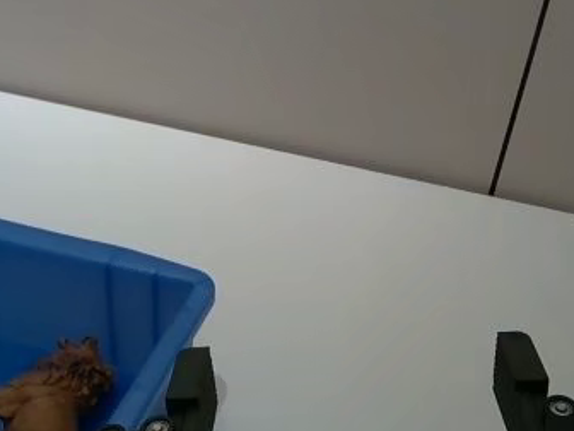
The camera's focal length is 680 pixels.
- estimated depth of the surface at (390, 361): 38.1 cm
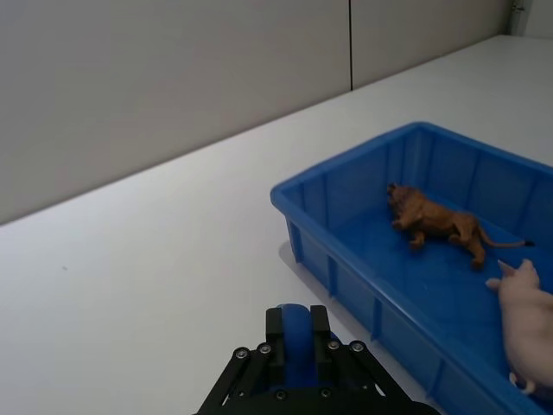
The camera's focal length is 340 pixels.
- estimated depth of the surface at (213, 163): 45.4 cm
